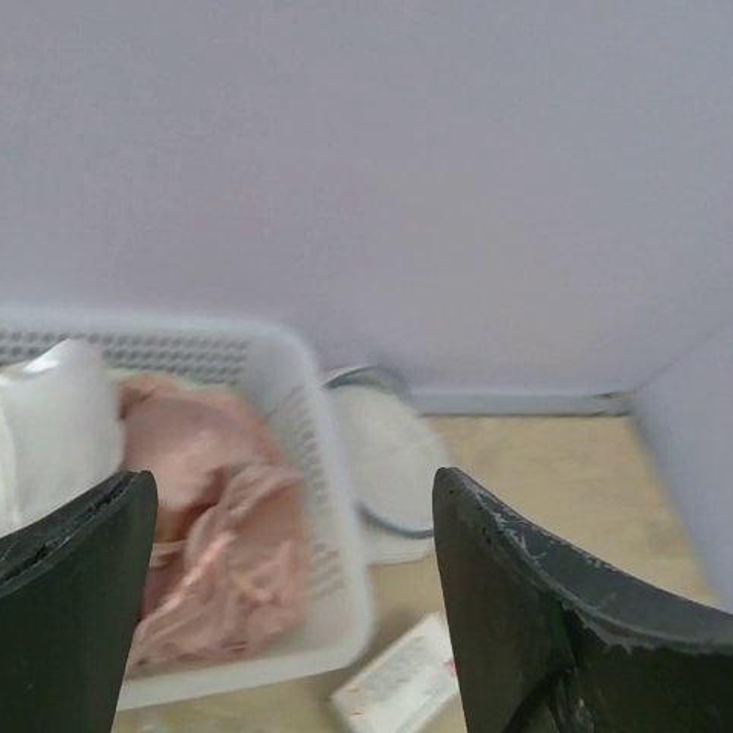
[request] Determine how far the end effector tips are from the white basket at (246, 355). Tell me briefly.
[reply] Close to 15.5 in.
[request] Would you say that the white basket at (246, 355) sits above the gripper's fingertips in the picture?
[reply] Yes.
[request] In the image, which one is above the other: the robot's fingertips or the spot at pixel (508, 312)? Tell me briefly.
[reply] In the image, the spot at pixel (508, 312) is above the robot's fingertips.
